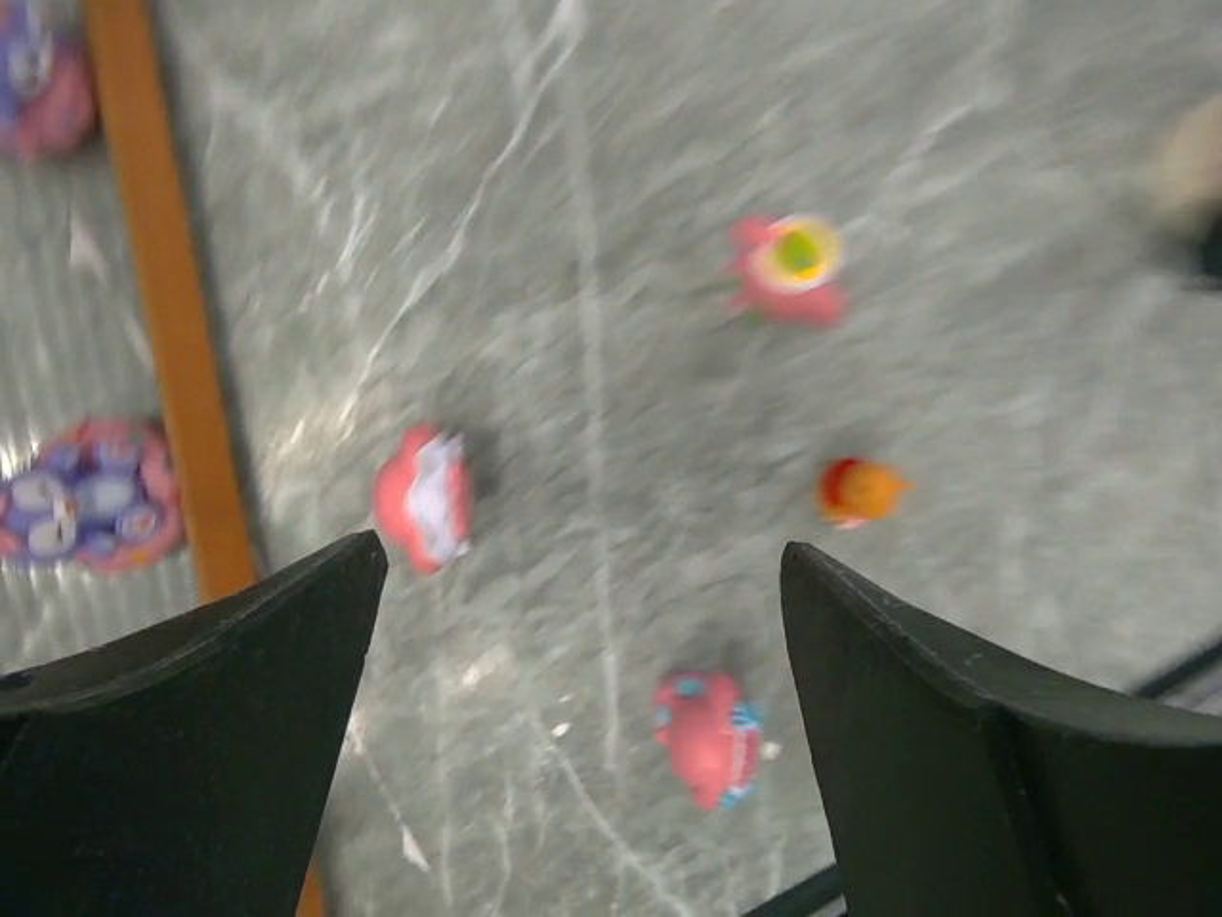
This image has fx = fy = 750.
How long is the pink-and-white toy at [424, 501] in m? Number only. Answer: 0.057
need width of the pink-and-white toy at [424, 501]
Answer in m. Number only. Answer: 0.037
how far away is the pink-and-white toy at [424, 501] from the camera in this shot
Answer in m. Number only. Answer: 0.280
